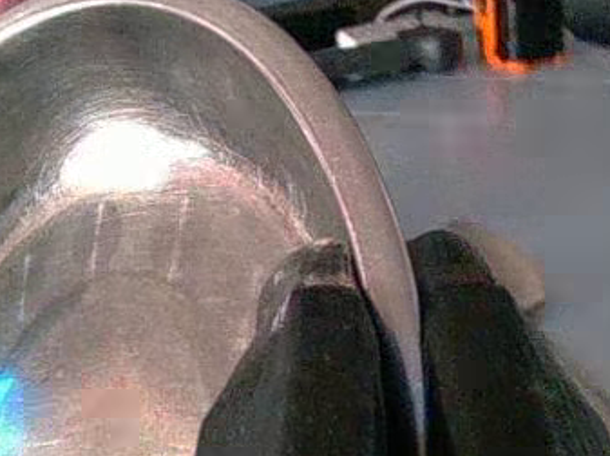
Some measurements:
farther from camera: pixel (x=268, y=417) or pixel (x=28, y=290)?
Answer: pixel (x=28, y=290)
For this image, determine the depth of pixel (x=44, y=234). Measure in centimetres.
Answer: 16.5
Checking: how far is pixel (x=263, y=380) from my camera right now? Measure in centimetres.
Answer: 6.7
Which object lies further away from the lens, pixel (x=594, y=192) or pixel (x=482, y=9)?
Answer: pixel (x=482, y=9)
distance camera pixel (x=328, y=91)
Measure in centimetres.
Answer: 9.3
